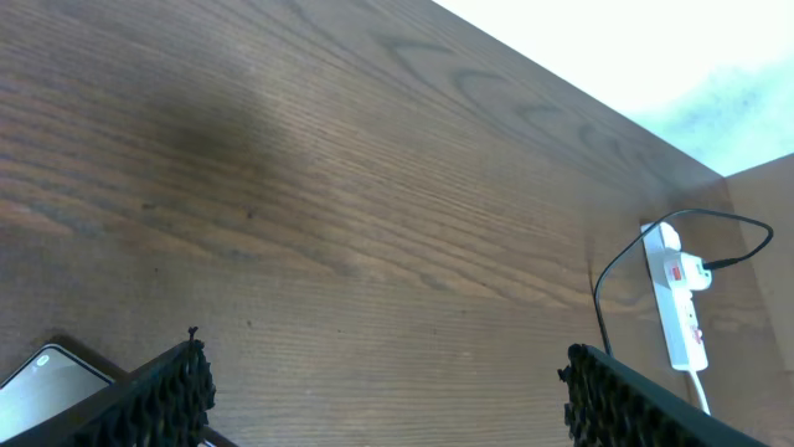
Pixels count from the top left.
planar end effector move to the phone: left by 0.170 meters, down by 0.083 meters
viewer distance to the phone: 0.196 meters
